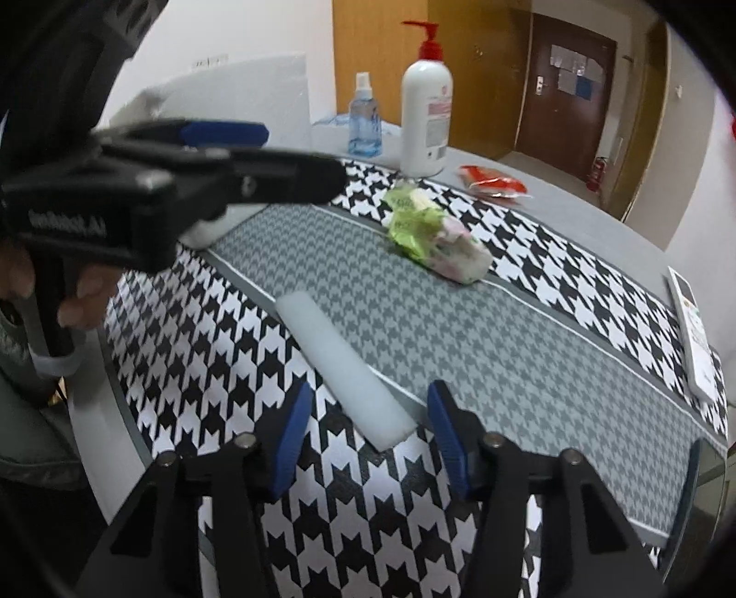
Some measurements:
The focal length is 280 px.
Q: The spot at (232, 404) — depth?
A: 5.2 in
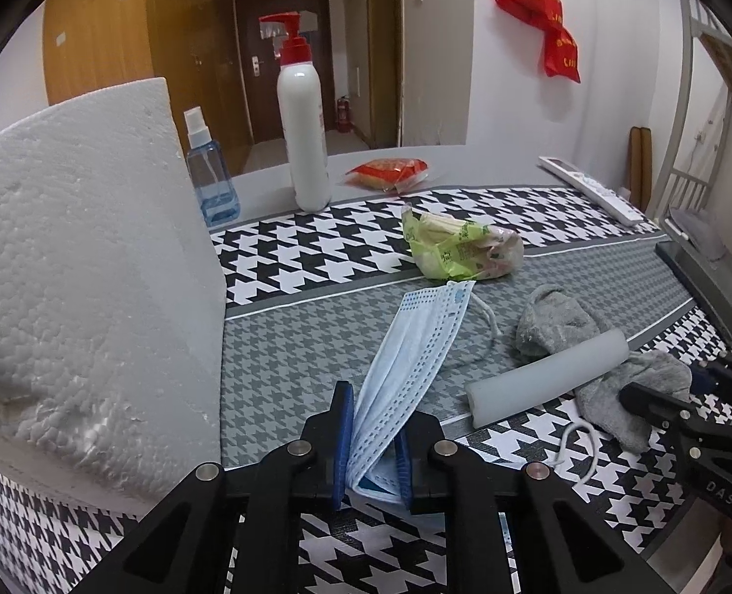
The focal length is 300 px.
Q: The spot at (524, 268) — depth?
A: 8.5 in
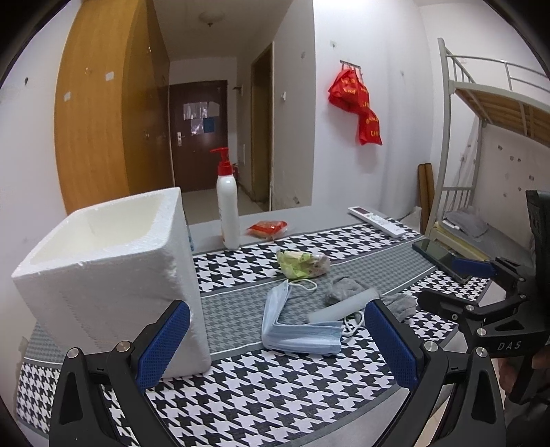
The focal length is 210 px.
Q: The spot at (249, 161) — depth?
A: 113.2 in
